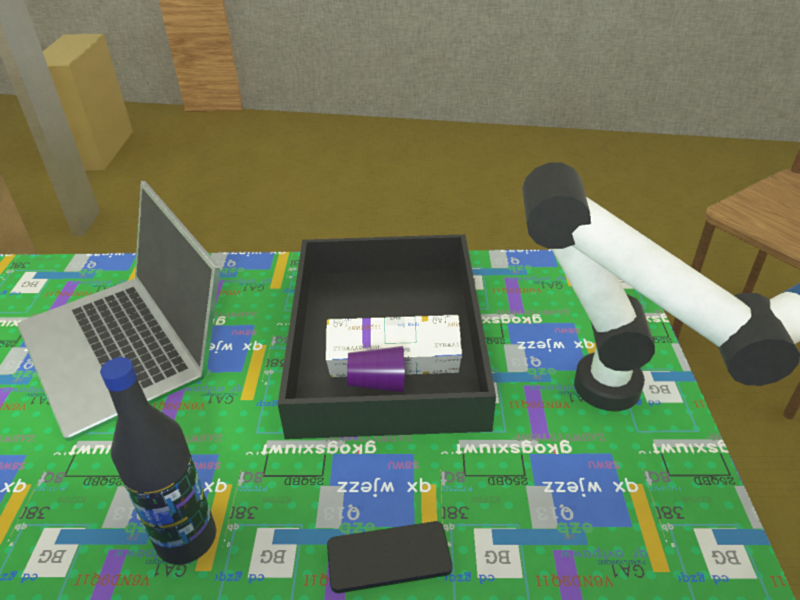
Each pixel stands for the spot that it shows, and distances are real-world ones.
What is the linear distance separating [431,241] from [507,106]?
7.281 ft

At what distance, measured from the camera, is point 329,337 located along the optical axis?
1.004 m

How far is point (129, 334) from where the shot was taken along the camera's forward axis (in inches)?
43.93

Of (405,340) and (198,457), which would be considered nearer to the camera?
(198,457)

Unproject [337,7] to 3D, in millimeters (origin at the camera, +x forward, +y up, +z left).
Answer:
(3072, 1357, 290)

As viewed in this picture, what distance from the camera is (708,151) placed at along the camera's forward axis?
9.885 feet

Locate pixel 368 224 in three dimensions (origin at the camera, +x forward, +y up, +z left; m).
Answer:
(2.600, 0.296, 0.124)

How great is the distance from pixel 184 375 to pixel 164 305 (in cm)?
15.7

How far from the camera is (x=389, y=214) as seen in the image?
265.3 cm

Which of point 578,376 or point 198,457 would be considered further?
point 578,376

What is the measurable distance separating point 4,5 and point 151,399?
1.754 metres

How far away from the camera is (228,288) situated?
48.38 inches

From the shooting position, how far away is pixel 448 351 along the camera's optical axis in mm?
991

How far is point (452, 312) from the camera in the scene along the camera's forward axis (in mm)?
1158

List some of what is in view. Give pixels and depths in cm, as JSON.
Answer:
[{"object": "laptop", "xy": [130, 325], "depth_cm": 113.4}, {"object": "phone", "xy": [388, 557], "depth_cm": 80.1}]

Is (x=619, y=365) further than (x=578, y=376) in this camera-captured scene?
No

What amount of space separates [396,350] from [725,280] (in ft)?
5.760

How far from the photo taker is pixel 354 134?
126.88 inches
